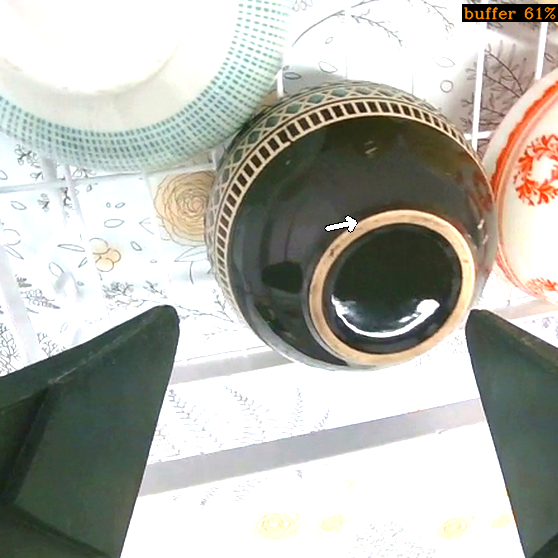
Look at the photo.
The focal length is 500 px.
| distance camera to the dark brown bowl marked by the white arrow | 137 millimetres |
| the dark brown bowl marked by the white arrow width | 93 millimetres |
